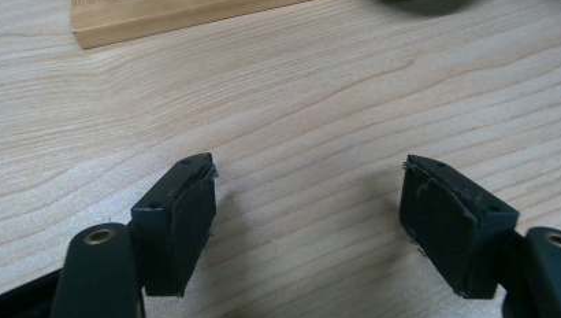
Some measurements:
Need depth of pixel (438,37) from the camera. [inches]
~6.1 in
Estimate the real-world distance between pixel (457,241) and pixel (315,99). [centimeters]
~8.4 cm
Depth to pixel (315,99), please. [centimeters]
~13.4 cm
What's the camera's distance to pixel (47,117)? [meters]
~0.128 m
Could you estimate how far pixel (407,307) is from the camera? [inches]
~3.8 in
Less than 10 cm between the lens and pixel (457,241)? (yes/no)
Yes
